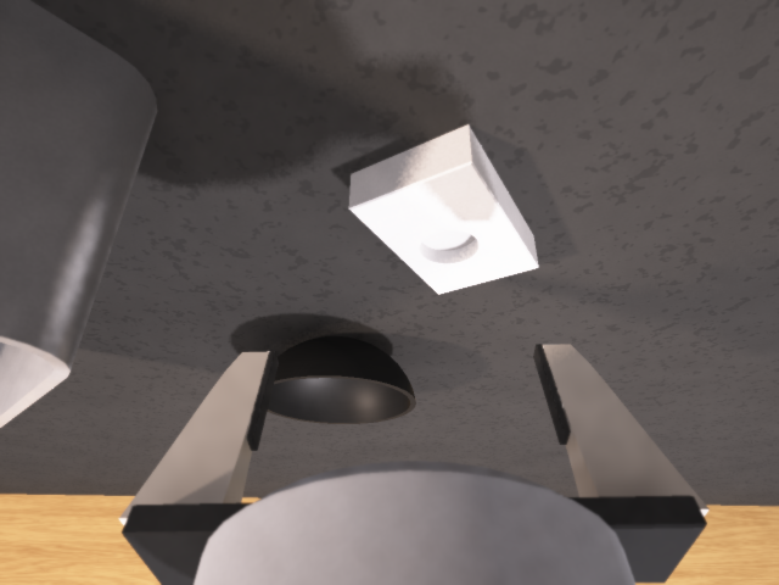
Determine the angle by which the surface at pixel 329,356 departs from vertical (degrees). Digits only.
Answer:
27
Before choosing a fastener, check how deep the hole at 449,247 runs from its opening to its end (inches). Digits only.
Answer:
0.2
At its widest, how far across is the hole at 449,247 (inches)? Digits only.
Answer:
0.8
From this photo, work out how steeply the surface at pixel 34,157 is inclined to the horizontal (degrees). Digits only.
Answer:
90
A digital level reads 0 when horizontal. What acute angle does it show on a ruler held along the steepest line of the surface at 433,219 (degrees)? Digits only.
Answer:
0
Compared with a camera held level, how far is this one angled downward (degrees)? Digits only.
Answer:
29
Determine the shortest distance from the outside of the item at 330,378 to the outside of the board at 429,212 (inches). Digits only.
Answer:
2.4
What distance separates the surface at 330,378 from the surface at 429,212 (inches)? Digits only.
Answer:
6.9
